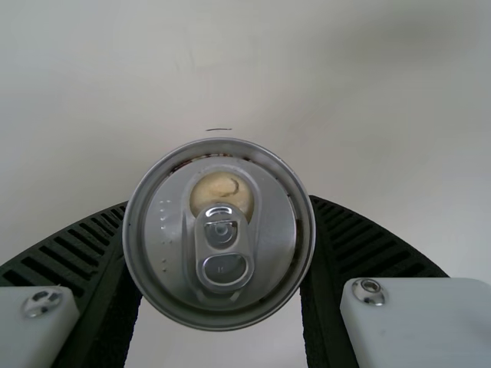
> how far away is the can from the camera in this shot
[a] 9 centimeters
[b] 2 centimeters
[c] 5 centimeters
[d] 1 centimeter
a
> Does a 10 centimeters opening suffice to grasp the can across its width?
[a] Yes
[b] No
a
